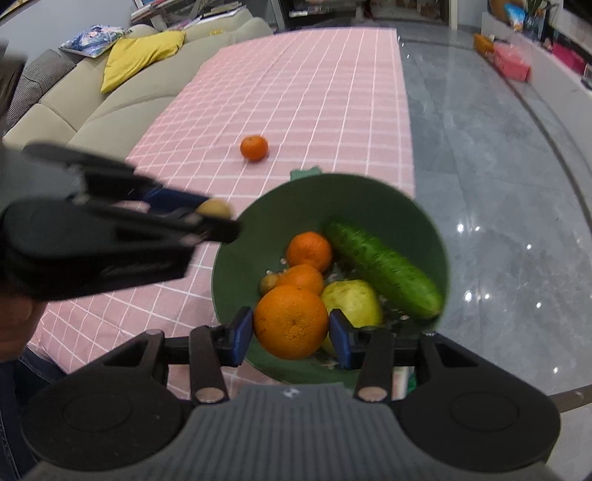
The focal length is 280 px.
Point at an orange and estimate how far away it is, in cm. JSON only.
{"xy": [291, 321], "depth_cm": 13.3}
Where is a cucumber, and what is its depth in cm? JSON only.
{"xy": [389, 273], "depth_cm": 20.4}
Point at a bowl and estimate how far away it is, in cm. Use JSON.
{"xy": [299, 206], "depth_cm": 28.4}
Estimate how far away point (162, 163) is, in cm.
48.7
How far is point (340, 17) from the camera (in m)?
1.74
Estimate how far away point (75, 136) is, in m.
0.81
